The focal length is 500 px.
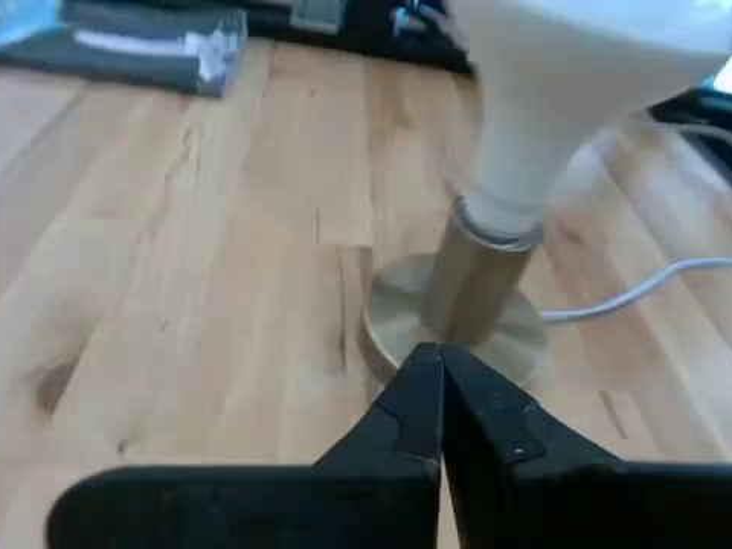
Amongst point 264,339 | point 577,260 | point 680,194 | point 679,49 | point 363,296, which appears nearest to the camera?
point 679,49

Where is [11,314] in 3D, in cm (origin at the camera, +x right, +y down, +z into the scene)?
(-16.0, 1.8, 23.3)

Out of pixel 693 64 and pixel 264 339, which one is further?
pixel 264 339

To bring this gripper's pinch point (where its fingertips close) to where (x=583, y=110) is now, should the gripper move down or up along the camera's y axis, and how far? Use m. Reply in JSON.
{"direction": "up", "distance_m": 0.072}

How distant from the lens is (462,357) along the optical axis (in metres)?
0.093

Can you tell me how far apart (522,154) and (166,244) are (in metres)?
0.200

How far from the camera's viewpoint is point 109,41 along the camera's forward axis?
44.0 centimetres

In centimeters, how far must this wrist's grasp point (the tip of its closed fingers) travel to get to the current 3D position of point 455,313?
12.3

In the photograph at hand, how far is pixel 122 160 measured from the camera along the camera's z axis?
0.332 m

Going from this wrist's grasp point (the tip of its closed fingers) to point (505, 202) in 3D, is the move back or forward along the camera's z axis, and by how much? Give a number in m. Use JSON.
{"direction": "forward", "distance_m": 0.080}

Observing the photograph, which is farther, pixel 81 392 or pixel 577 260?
pixel 577 260

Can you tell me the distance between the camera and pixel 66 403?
0.675 ft

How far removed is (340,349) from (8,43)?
38.3 cm

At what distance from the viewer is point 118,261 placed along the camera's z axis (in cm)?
26.7

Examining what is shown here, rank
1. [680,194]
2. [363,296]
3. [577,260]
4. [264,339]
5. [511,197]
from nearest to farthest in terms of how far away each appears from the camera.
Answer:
[511,197] → [264,339] → [363,296] → [577,260] → [680,194]

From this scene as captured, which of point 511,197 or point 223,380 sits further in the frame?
point 223,380

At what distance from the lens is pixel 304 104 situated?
43.2 centimetres

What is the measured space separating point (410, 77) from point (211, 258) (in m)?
0.340

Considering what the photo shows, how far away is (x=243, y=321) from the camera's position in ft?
0.821

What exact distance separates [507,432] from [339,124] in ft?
1.260

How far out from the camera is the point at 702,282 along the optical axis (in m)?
0.336

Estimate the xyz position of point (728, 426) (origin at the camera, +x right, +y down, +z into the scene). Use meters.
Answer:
(0.192, 0.081, 0.246)

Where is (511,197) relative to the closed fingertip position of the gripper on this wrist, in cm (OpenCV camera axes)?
(3.8, -5.0, 7.8)

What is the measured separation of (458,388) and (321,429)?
5.69 inches

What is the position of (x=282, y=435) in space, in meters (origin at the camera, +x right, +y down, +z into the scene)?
(-0.034, 0.067, 0.209)

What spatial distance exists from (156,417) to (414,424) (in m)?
0.171

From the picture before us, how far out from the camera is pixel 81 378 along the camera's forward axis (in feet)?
0.705
